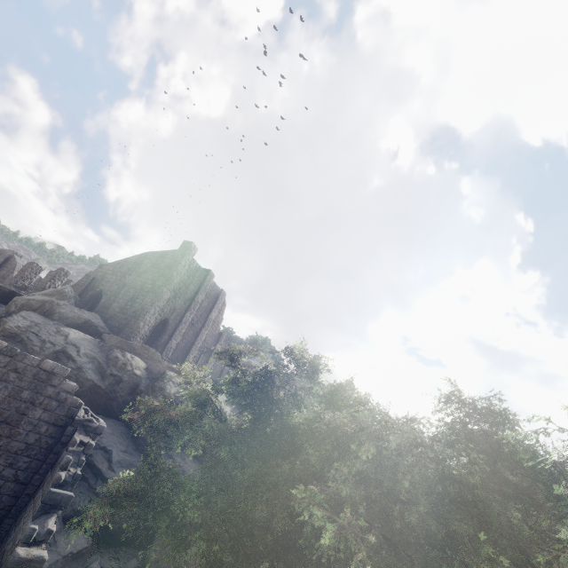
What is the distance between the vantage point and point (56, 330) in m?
20.3

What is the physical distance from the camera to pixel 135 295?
29.0m

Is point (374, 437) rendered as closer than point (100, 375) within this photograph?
Yes

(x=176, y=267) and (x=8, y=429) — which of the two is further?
(x=176, y=267)

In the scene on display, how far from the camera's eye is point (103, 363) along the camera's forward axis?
20.2m

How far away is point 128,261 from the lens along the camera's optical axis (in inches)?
1262

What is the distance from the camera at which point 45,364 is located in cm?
1204

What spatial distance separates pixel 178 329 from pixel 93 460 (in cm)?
1679

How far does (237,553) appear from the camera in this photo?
303 inches

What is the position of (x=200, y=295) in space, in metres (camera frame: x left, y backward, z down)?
(10.07, -34.09, 1.33)

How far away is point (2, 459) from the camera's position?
10.8 meters

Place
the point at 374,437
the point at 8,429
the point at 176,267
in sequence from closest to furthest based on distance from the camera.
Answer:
1. the point at 374,437
2. the point at 8,429
3. the point at 176,267

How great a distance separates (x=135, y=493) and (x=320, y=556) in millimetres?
5184

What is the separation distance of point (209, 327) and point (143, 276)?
10.8 meters

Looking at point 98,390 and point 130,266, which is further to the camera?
point 130,266

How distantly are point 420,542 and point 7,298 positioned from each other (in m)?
31.8

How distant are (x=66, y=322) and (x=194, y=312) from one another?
13.3 metres

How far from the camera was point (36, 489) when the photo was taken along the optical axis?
10.9m

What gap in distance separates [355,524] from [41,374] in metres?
13.6

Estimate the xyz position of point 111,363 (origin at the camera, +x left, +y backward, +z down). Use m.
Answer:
(12.22, -20.11, 5.62)

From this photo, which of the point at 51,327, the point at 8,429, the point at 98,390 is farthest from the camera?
the point at 51,327

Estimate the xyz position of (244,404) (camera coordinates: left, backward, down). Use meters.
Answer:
(1.41, -10.14, 4.29)

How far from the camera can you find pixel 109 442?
660 inches
